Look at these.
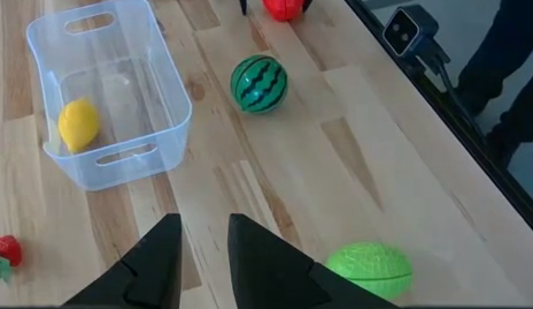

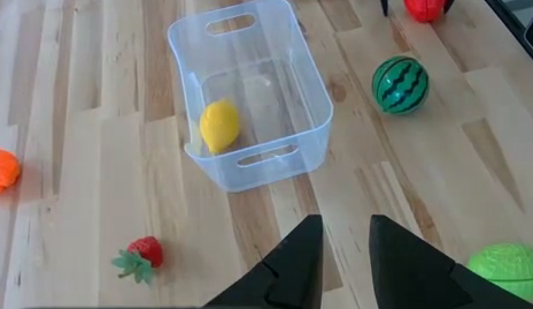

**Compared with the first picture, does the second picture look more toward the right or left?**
left

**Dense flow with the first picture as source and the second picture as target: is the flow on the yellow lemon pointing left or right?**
right

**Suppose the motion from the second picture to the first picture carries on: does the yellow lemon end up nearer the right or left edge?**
left

